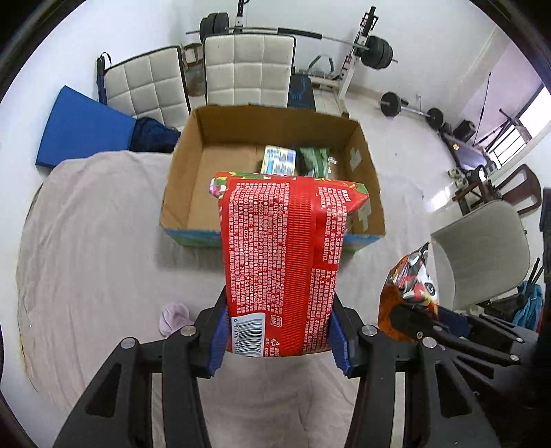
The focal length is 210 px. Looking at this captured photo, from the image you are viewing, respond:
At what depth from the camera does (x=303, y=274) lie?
84mm

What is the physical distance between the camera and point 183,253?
347 mm

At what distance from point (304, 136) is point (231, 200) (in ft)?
1.277

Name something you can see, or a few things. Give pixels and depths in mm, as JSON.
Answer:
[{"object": "red packet", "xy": [282, 255], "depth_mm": 82}]

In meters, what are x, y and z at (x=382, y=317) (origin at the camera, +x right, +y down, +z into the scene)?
(0.086, 0.067, 0.149)

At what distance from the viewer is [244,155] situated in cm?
41.8

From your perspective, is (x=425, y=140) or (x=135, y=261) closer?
(x=135, y=261)

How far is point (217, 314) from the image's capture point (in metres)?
0.083

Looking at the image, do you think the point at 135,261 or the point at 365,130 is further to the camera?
the point at 365,130

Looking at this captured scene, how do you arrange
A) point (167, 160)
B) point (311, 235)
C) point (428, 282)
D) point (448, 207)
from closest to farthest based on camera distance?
point (311, 235) < point (428, 282) < point (167, 160) < point (448, 207)

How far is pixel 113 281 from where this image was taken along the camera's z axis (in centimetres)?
30.4

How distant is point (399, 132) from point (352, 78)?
0.730 metres

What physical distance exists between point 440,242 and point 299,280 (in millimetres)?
990

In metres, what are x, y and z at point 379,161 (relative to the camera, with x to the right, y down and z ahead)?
(0.792, -0.580, 1.445)

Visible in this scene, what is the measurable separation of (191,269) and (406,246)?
44.0 cm

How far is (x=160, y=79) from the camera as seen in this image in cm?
59.5

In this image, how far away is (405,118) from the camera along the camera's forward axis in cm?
180.4

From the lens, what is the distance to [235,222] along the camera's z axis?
0.257ft
